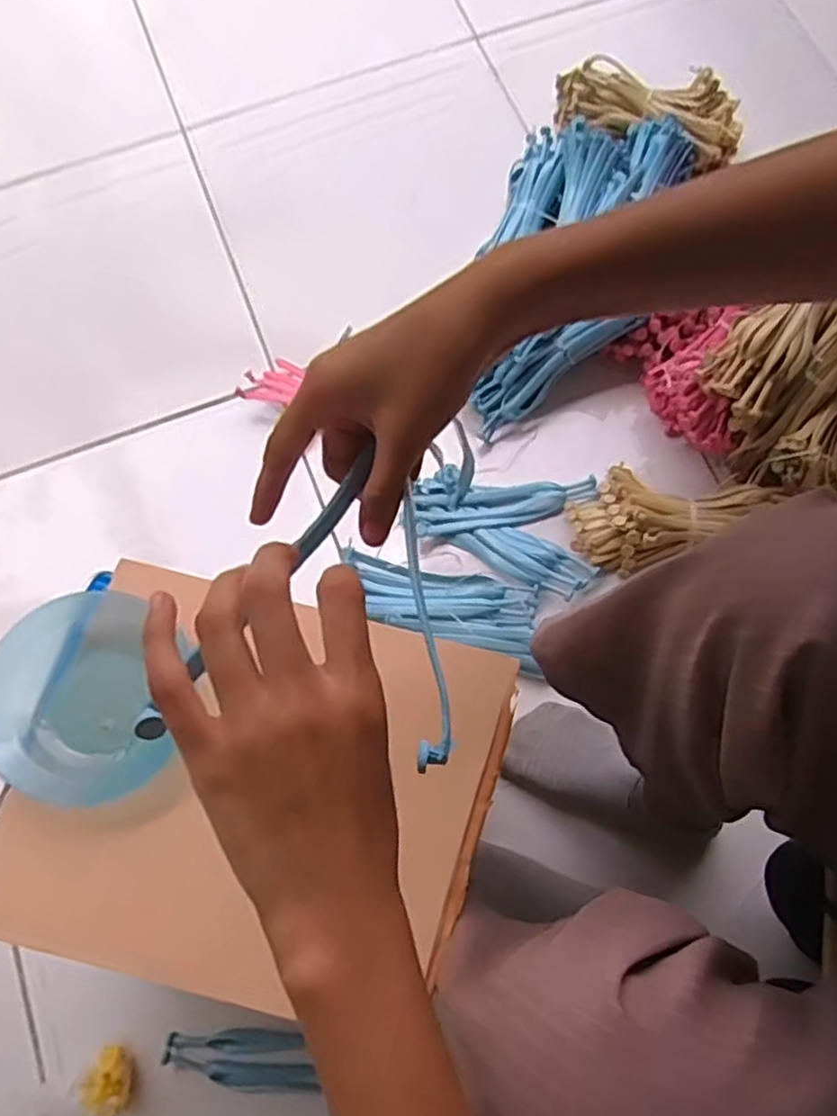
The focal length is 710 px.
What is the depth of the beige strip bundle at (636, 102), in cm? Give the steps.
Endpoints: (555, 104), (742, 126)
Actual size ≈ 22.2 cm
Size in the image = sqrt((742 - 555)^2 + (126 - 104)^2) = 188 px
Depth = focal length * actual size / size in the image = 710 * 22.2 / 188 = 83.8 cm
